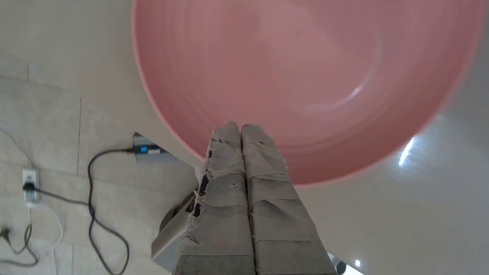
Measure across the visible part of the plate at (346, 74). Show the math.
Physical size ≈ 19.2 cm
Edge pixels: (140, 74), (465, 74)
Size in pixels = 465 - 140 = 325 px
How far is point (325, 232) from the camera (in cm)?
29.4
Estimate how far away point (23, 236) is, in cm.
142.3
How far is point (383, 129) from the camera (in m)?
0.227
